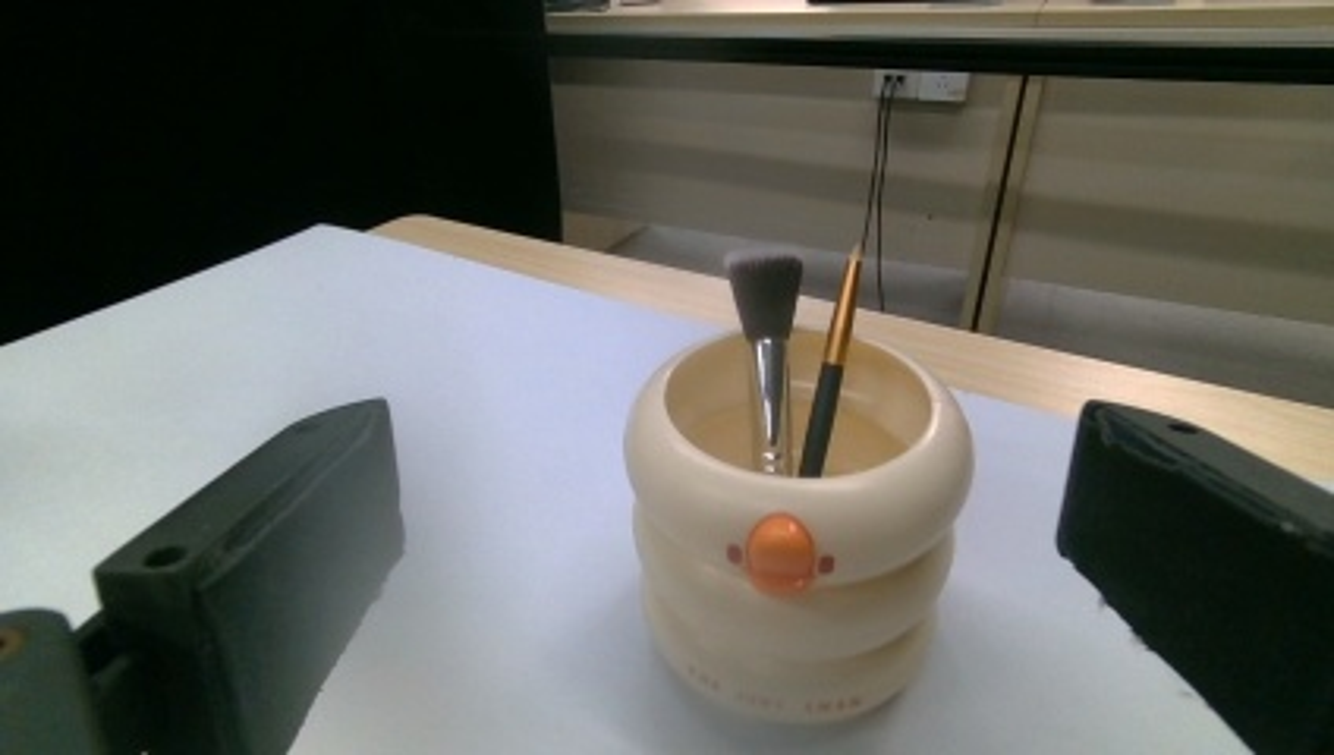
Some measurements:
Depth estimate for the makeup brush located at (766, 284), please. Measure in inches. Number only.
9
